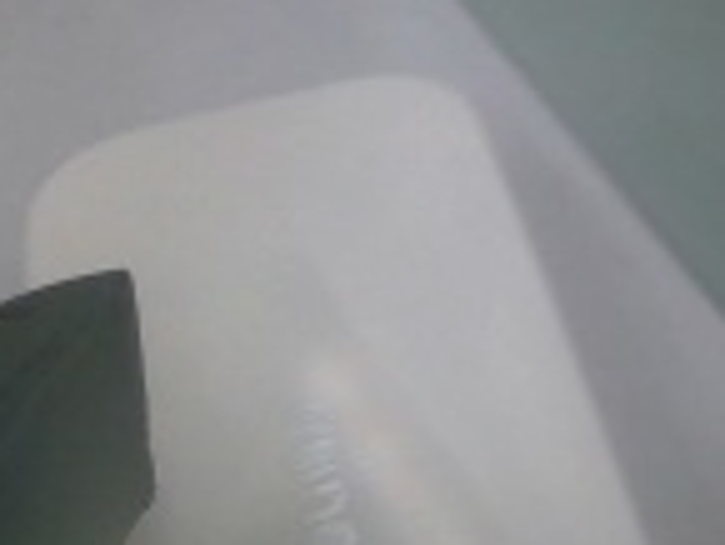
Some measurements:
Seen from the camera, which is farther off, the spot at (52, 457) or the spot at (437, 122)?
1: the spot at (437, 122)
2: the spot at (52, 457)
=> 1
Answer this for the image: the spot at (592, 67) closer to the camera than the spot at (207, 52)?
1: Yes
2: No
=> 1
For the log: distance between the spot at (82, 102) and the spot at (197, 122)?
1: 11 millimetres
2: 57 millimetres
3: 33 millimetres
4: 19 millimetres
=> 3
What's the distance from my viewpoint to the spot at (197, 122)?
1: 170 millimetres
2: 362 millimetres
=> 1
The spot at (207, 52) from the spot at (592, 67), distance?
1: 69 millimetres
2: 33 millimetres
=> 1
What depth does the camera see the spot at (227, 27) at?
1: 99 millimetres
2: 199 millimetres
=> 2
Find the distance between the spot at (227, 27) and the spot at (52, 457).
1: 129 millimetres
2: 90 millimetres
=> 1
